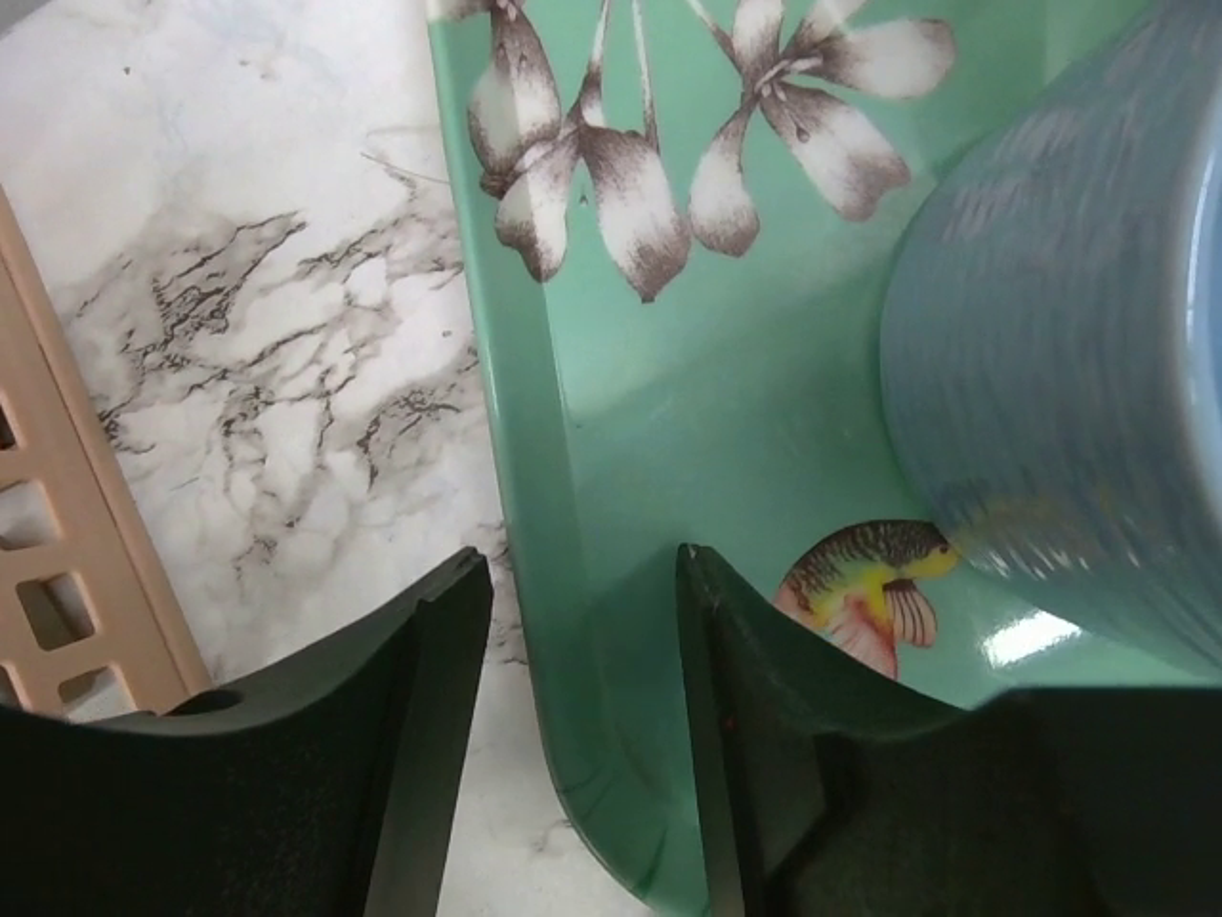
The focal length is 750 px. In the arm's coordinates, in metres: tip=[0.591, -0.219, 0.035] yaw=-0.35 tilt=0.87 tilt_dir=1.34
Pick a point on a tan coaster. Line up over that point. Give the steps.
Tan coaster: pixel (86, 597)
Going straight down, the gripper lands at: (587, 556)
Offset right in the image ≈ -0.102 m
Offset up in the image ≈ -0.007 m
Image right, in the arm's axes = (cos(yaw), sin(yaw)) = (cos(-0.35), sin(-0.35)) = (0.939, -0.343)
Image up, in the arm's axes = (-sin(yaw), cos(yaw)) = (0.343, 0.939)
Move = offset right × image right + offset up × image up = -0.102 × (0.939, -0.343) + (-0.007) × (0.343, 0.939) = (-0.098, 0.028) m
Target = tip + move = (0.591, -0.219) + (-0.098, 0.028) = (0.493, -0.191) m
Length of the move = √((-0.098)² + 0.028²) = 0.102 m
Lined up already (within 0.02 m)? 0.102 ≥ 0.02, so no
